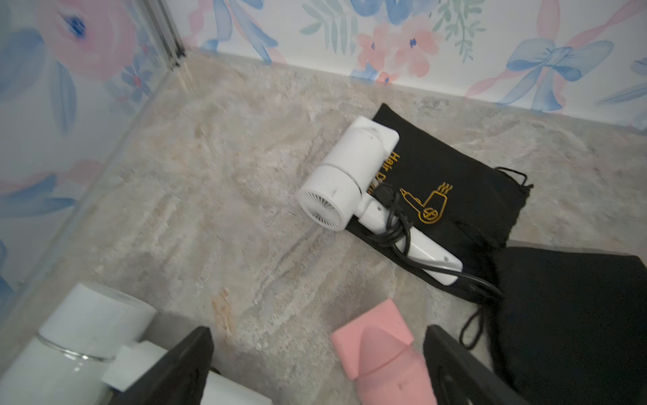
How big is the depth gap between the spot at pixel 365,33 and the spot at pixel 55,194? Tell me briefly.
9.4 cm more distance.
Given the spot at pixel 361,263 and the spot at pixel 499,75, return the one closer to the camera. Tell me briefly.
Going with the spot at pixel 361,263.
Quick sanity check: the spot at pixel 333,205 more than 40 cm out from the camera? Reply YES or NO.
NO
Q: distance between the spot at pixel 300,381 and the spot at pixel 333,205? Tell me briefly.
Just about 16.6 cm.
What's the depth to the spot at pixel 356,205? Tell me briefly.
25.8 cm.
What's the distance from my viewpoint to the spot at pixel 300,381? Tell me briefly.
22.2 cm, roughly.
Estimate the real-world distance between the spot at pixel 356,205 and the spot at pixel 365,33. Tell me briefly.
Best guess: 31.6 cm.
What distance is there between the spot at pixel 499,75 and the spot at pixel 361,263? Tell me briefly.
Close to 42.8 cm.
